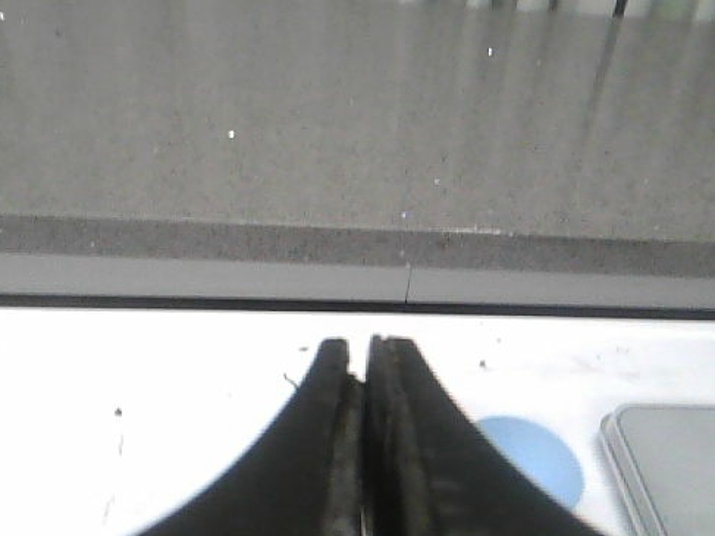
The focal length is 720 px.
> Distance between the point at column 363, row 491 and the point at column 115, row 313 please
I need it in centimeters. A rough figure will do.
55
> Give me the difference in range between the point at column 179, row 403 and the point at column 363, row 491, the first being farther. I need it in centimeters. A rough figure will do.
44
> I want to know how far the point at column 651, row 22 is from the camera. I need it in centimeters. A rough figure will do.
110
